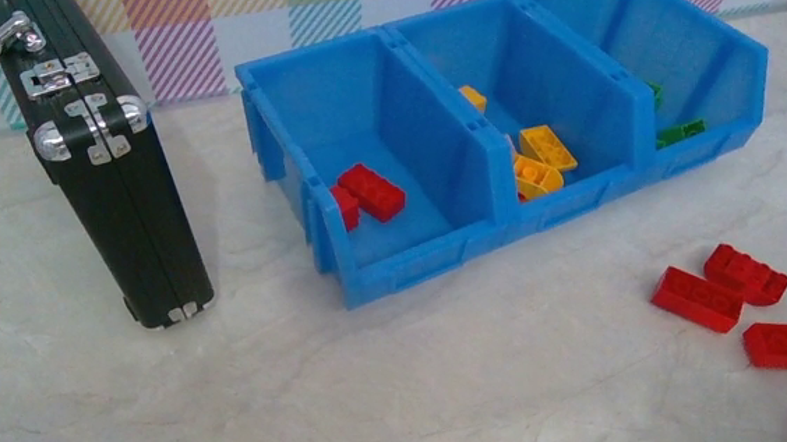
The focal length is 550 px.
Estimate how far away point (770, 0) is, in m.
0.789
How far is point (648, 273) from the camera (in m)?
0.502
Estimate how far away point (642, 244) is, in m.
0.521
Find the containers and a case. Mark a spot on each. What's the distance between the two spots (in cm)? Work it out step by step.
Containers: at (416, 268), depth ≈ 45.4 cm
Case: at (108, 177), depth ≈ 32.4 cm
Offset in the image plane ≈ 20.4 cm
Depth offset = 45.4 − 32.4 = 13.0 cm
Total distance = √(offset in the image plane² + depth offset²) = √(20.4² + 13.0²) = 24.2 cm
